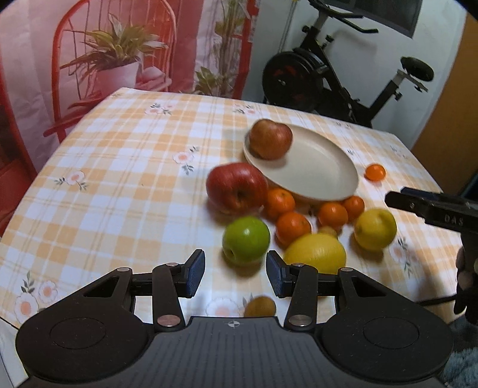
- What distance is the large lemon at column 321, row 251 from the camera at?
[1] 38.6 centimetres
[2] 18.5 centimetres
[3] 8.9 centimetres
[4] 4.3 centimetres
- 2
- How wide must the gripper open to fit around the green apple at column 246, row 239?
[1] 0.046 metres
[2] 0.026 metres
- 1
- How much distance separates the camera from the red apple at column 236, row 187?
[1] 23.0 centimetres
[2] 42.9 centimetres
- 1
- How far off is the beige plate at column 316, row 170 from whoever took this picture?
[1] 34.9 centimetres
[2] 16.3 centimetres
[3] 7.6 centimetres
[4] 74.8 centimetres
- 1
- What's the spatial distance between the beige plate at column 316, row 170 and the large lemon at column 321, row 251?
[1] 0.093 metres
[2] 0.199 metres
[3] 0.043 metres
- 2
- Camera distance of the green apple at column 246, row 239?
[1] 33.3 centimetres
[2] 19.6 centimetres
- 2
